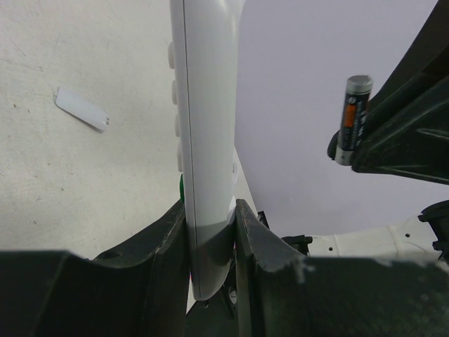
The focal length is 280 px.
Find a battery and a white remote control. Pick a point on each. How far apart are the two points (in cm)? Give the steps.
Battery: at (359, 84), depth ~ 11.0 cm
White remote control: at (205, 26), depth ~ 7.1 cm
Offset across the image ~ 5.9 cm
Depth offset = 11.0 - 7.1 = 3.9 cm
Straight-line distance = sqrt(offset across the image**2 + depth offset**2) = sqrt(5.9**2 + 3.9**2) = 7.1 cm
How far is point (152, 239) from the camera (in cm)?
8.8
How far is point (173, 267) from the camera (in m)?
0.089
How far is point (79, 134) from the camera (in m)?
0.285
